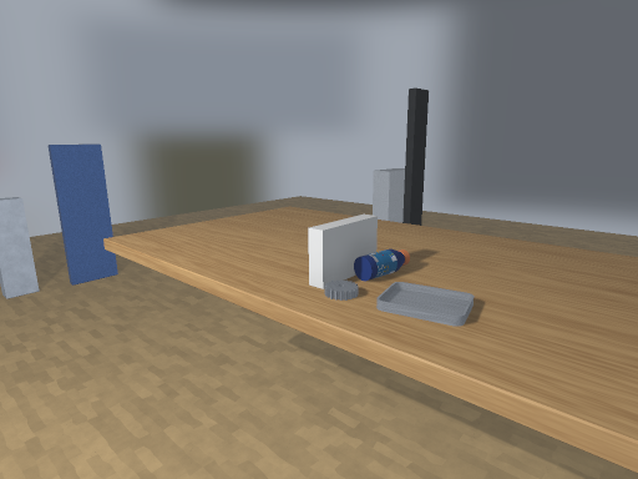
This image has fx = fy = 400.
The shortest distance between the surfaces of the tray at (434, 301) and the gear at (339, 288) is 0.042 m.
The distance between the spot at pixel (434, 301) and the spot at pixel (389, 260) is 0.131 m.
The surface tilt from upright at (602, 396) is 90 degrees.
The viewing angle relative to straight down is 76 degrees.
